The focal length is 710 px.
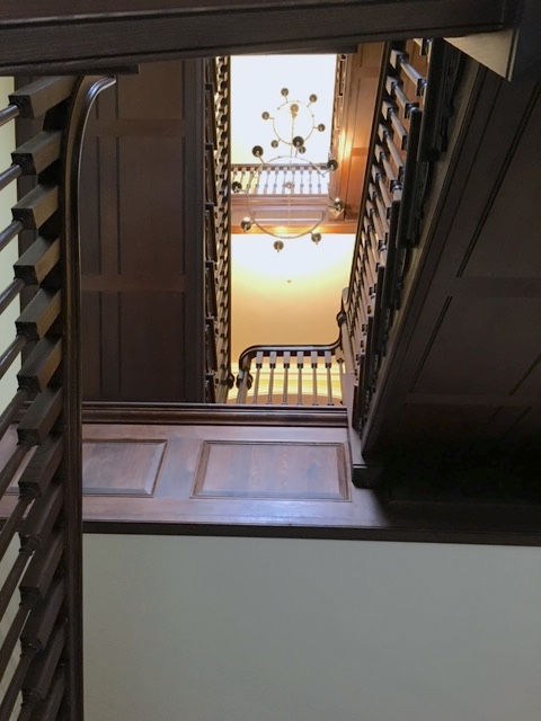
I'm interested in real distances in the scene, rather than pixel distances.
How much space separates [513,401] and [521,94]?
1615 millimetres

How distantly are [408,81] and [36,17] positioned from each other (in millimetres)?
3534

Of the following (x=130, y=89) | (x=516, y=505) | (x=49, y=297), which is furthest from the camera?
(x=130, y=89)

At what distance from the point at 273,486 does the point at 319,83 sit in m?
7.72

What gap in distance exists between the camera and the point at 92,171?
4305 millimetres

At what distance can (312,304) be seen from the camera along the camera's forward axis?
9438 millimetres

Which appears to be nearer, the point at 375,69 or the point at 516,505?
the point at 516,505

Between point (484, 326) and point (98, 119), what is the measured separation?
295 centimetres

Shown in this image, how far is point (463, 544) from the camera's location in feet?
10.3

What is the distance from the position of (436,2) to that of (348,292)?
4.09 m

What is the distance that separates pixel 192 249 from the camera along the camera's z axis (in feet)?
14.6

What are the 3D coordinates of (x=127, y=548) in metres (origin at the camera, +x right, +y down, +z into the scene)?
(-0.64, 0.85, 3.21)

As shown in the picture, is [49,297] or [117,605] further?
[117,605]

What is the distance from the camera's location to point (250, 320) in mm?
9695

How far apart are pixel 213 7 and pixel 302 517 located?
2469 millimetres

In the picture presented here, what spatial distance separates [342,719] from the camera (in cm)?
347

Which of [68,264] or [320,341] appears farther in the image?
[320,341]

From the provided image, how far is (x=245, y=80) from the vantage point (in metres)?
9.72

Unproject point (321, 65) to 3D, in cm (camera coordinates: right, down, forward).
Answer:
(68, -391, 945)

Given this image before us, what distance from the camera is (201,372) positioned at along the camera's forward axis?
4.72m

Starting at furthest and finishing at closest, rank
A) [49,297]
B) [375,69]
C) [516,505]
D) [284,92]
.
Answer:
1. [284,92]
2. [375,69]
3. [516,505]
4. [49,297]

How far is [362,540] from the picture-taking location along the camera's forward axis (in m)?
3.14

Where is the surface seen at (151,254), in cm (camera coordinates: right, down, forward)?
(-75, -67, 449)
